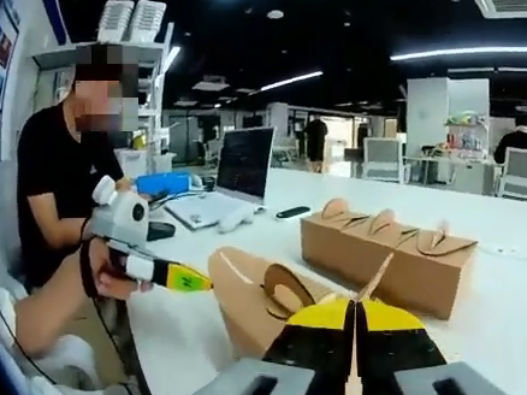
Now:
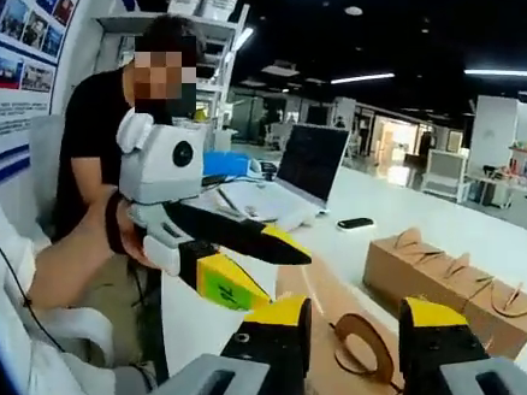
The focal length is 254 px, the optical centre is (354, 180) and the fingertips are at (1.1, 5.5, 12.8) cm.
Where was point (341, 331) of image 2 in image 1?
[269, 288]
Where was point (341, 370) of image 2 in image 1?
[272, 318]
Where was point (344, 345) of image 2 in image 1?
[273, 298]
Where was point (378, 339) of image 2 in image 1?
[302, 287]
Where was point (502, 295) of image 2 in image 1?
[426, 238]
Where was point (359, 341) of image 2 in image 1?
[285, 290]
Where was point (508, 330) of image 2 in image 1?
[438, 270]
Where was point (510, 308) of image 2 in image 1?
[436, 249]
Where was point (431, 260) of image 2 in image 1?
[358, 224]
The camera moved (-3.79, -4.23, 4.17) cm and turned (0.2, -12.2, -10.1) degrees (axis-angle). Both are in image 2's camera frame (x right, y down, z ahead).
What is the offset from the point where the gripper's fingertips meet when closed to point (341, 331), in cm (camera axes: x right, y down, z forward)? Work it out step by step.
Match in image 1: (269, 288)
Lens distortion: too large to triangulate
Depth ~ 18.6 cm
Right of the camera ~ -1.1 cm
Down from the camera ~ 12.7 cm
Offset = (right, down, depth) - fingertips = (-1.1, 12.7, 18.6) - (1.1, 5.5, 12.8) = (-2.2, 7.2, 5.8) cm
Between the fingers? no
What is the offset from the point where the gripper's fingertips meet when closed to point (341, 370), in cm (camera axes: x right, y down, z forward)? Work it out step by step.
Match in image 1: (272, 318)
Lens distortion: too large to triangulate
Depth ~ 15.3 cm
Right of the camera ~ -1.0 cm
Down from the camera ~ 14.3 cm
Offset = (right, down, depth) - fingertips = (-1.0, 14.3, 15.3) - (1.1, 5.5, 12.8) = (-2.1, 8.8, 2.5) cm
Between the fingers? no
